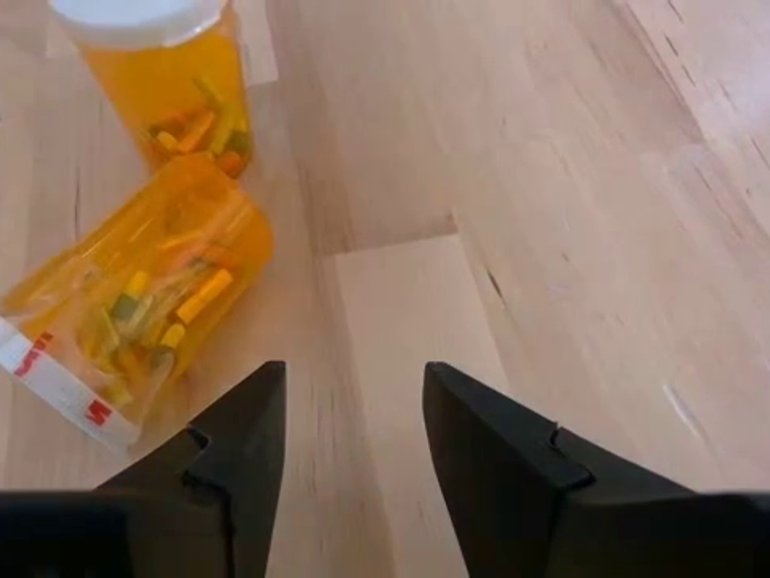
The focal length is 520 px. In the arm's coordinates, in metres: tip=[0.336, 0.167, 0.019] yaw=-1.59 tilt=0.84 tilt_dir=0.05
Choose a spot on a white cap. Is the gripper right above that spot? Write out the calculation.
White cap: at (121, 24)
Spot straight below the gripper: (360, 414)
Error right in the image ≈ -0.051 m
Error up in the image ≈ 0.074 m
Image right, in the arm's axes = (cos(yaw), sin(yaw)) = (cos(-1.59), sin(-1.59)) = (-0.019, -1.000)
Image up, in the arm's axes = (-sin(yaw), cos(yaw)) = (1.000, -0.019)
Move = error right * image right + error up * image up = -0.051 * (-0.019, -1.000) + 0.074 * (1.000, -0.019) = (0.075, 0.050) m
New position = tip + move = (0.336, 0.167) + (0.075, 0.050) = (0.411, 0.217) m
Length of the move = sqrt(0.075^2 + 0.050^2) = 0.090 m
Lined up (within 0.02 m)? 0.090 >= 0.02, so no
